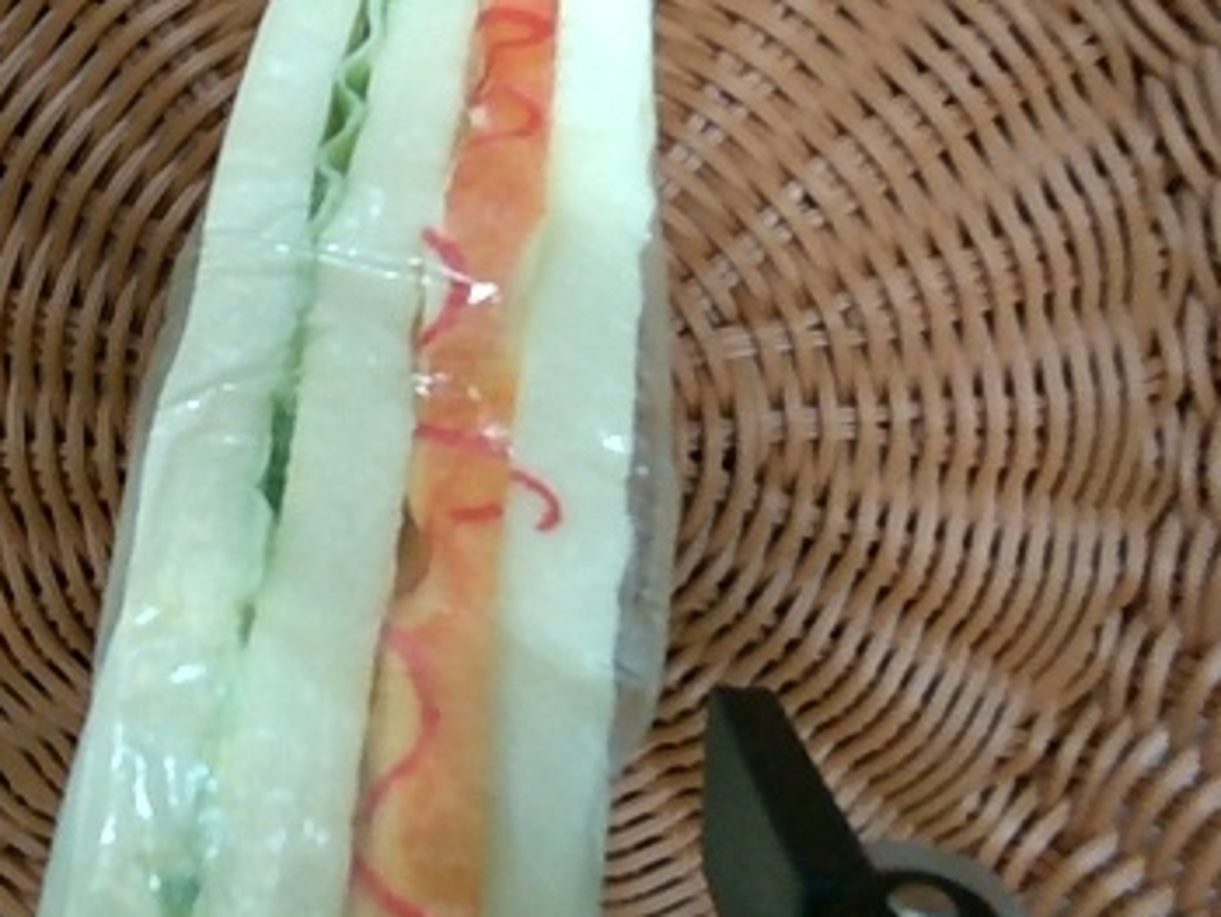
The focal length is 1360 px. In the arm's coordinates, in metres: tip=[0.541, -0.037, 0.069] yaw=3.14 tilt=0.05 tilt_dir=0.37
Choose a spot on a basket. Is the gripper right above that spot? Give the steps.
Basket: pixel (1041, 123)
Where the gripper would land: (324, 712)
Offset right in the picture ≈ 0.103 m
Offset up in the picture ≈ 0.066 m
Picture right, in the arm's axes = (cos(yaw), sin(yaw)) = (cos(3.14), sin(3.14)) = (-1.000, 0.002)
Picture up, in the arm's axes = (-sin(yaw), cos(yaw)) = (-0.002, -1.000)
Move = offset right × picture right + offset up × picture up = 0.103 × (-1.000, 0.002) + 0.066 × (-0.002, -1.000) = (-0.103, -0.066) m
Goal = tip + move = (0.541, -0.037) + (-0.103, -0.066) = (0.438, -0.103) m
Distance to move = √((-0.103)² + (-0.066)²) = 0.122 m
Lined up (within 0.02 m)? 0.122 ≥ 0.02, so no
